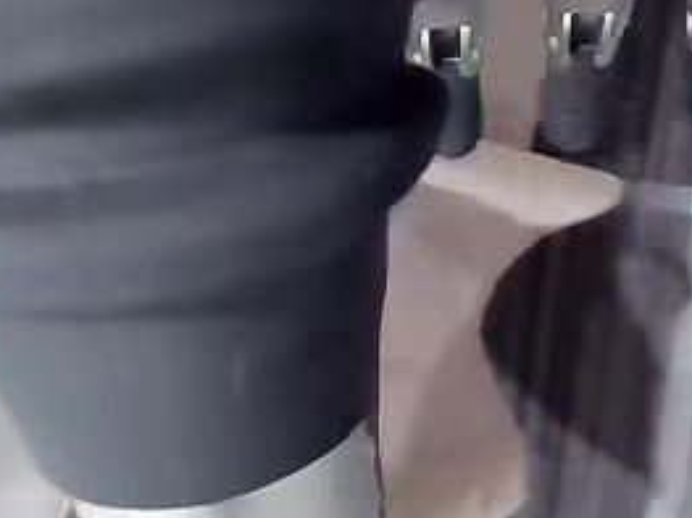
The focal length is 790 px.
* **the spot at (x=230, y=506) camera distance (mm):** 71
* **the spot at (x=209, y=493) distance from lens (mm):** 70
* **sensor-to-spot at (x=467, y=35) distance (mm):** 154
* **real distance the spot at (x=467, y=35) to the spot at (x=267, y=193) (mm):** 105
* **the spot at (x=267, y=193) distance from viewpoint (mm):** 60
